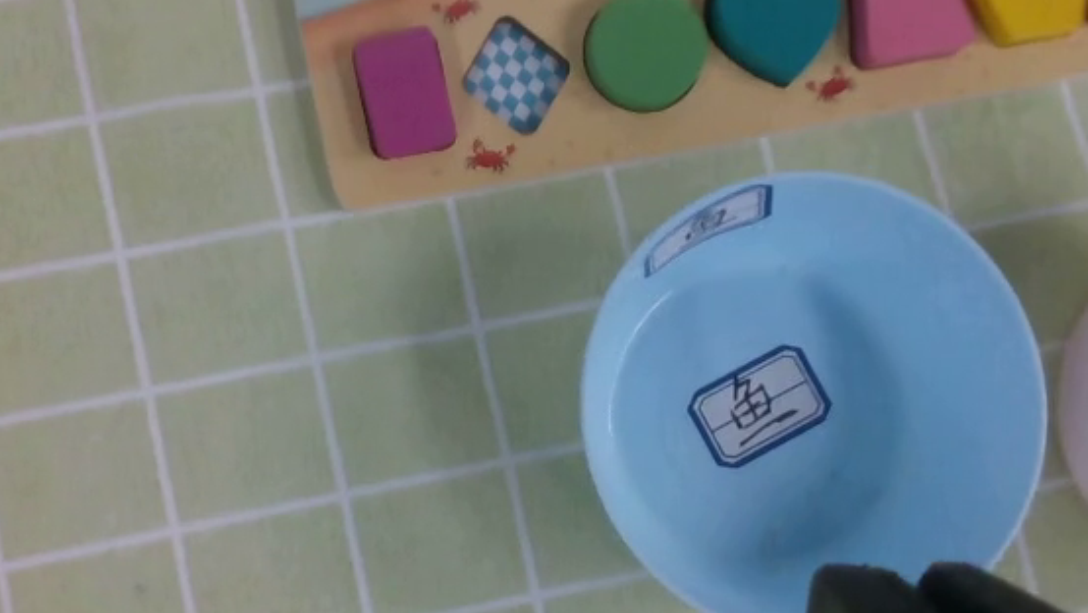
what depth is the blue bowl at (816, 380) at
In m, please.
approximately 0.36 meters

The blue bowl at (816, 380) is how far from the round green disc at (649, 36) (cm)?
approximately 11 centimeters

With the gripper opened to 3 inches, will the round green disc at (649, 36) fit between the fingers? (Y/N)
Y

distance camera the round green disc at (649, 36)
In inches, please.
approximately 14 inches

